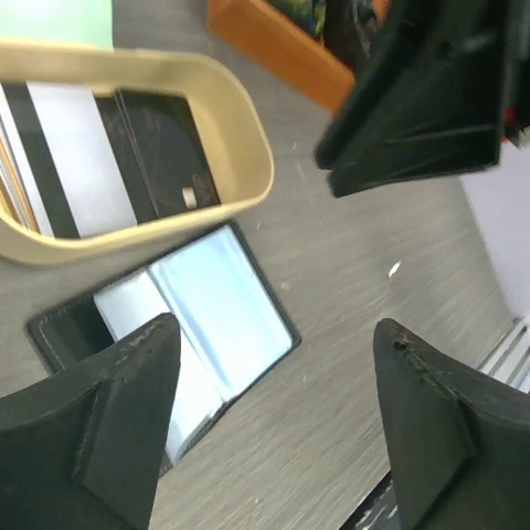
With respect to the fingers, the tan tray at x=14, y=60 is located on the left.
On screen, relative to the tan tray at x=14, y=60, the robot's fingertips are lower.
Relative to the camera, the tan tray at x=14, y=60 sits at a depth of 225 millimetres.
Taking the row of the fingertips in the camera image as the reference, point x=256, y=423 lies below it.
